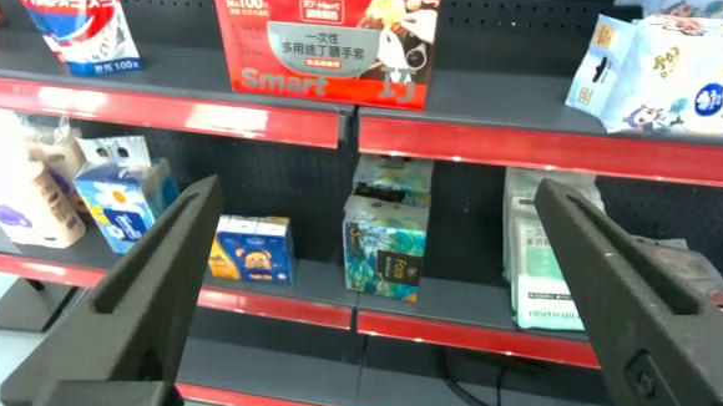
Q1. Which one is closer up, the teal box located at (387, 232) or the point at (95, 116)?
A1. The point at (95, 116)

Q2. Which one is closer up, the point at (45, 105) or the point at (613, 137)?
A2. The point at (613, 137)

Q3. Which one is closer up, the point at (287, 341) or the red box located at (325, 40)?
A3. The red box located at (325, 40)

